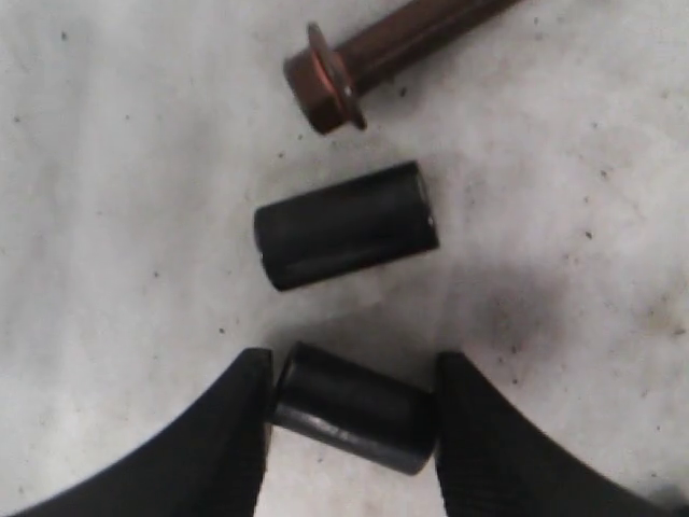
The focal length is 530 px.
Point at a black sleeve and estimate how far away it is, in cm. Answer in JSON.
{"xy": [355, 409], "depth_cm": 10.6}
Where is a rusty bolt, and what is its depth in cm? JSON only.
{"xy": [324, 78], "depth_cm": 9.1}
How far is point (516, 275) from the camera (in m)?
0.114
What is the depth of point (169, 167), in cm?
11.3
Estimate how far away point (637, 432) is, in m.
0.122
